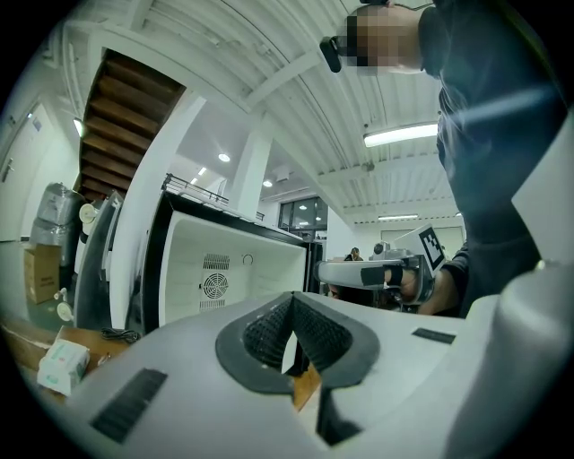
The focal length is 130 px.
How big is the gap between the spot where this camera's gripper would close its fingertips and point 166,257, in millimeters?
176

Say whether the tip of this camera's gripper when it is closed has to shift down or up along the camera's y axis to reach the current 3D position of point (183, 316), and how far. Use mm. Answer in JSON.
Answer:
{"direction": "down", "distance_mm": 200}

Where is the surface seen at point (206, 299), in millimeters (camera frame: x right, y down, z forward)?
(-256, 228, 354)

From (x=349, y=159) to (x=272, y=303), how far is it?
266.9 centimetres

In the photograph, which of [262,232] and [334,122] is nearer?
[262,232]

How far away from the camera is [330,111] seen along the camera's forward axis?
54.01 inches

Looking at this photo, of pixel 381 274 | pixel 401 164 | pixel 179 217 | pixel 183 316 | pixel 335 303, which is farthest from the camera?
pixel 401 164

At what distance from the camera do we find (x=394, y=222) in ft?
13.357

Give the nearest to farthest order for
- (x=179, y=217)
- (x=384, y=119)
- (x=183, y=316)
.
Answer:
(x=179, y=217) < (x=183, y=316) < (x=384, y=119)

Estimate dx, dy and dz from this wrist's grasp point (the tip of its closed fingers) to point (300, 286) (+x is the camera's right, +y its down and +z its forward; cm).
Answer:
(2.9, 14.5, 31.8)

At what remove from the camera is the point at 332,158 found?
7.319 feet

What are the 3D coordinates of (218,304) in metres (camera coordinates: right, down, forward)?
(-0.234, 0.258, 0.385)

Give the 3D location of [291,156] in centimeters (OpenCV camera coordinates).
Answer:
(5.0, -110.9, 197.8)

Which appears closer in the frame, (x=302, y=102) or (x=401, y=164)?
(x=302, y=102)

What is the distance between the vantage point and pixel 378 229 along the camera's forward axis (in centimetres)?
430.9

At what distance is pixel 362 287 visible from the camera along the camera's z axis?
13.1cm

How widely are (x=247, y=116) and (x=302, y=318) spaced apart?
1.914 m

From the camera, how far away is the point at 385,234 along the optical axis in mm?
4213

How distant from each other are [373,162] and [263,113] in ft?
6.546

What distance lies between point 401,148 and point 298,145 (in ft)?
5.589

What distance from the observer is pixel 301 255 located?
1.472ft

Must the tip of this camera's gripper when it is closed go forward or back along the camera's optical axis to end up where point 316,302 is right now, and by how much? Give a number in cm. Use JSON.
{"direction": "back", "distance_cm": 2.2}

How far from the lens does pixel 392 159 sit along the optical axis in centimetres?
188.1

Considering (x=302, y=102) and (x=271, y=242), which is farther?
(x=302, y=102)

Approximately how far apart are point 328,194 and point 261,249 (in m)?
2.924

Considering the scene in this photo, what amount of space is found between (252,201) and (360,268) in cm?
127.2

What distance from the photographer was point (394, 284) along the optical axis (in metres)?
0.132
